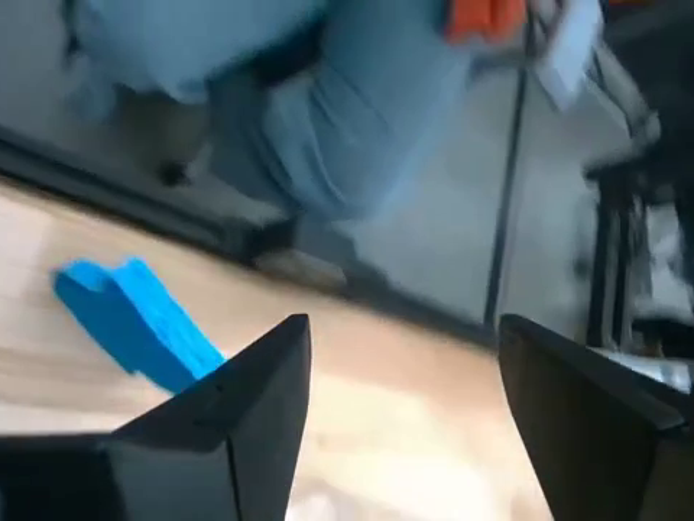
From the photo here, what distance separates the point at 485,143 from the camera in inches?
66.58

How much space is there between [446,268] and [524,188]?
0.575m

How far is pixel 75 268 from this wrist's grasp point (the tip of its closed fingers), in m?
0.161

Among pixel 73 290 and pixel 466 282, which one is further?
pixel 466 282

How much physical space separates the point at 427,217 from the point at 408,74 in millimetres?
865

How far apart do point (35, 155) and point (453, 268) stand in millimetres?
1410

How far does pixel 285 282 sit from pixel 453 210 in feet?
4.322

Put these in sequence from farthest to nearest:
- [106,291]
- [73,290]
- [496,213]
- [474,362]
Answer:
[496,213]
[474,362]
[73,290]
[106,291]

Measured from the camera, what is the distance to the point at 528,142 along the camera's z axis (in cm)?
187.0

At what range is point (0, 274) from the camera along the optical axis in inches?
8.67

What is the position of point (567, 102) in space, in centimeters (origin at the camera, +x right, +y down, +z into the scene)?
(32.7, -23.5, 68.6)

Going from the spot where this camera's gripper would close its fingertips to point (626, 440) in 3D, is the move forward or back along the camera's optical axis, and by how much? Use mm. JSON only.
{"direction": "back", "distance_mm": 46}

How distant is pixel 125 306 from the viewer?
0.556 feet

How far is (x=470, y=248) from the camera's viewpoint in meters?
1.602

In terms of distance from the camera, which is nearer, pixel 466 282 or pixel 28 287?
pixel 28 287

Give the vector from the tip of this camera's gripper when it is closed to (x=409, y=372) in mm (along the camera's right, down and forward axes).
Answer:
(39, 73, 272)

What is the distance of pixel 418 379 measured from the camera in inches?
15.22

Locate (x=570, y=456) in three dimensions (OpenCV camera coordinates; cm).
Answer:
(3.7, 3.2, 7.6)

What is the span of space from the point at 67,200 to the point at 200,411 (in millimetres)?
225

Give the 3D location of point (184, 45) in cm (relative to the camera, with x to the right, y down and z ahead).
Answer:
(-18.7, -24.7, 53.8)

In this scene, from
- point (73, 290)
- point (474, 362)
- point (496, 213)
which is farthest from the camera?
point (496, 213)

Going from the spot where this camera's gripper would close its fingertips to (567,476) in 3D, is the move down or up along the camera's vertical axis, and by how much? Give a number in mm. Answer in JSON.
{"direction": "down", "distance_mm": 18}

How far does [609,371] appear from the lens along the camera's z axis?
0.074 meters

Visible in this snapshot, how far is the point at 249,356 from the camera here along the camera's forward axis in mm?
79

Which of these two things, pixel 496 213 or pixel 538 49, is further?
pixel 496 213

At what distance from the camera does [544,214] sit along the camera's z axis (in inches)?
74.91

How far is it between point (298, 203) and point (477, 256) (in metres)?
1.070
